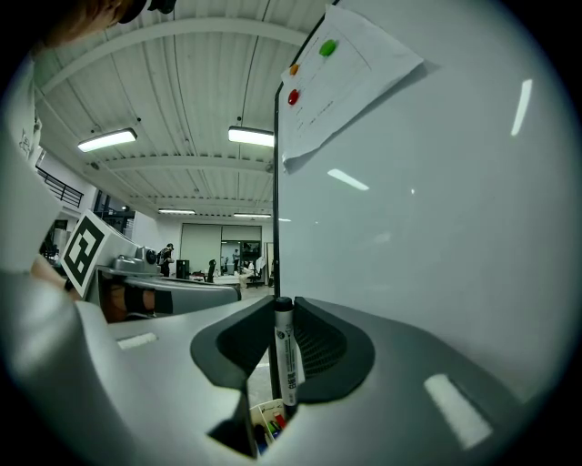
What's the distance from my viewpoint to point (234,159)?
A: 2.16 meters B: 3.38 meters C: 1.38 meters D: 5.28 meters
A: 2.16 meters
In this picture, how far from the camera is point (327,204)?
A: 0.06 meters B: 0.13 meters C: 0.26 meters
B: 0.13 meters
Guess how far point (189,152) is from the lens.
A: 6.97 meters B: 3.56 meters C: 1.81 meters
C: 1.81 meters
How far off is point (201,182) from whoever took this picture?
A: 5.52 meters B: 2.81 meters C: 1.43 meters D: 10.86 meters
B: 2.81 meters
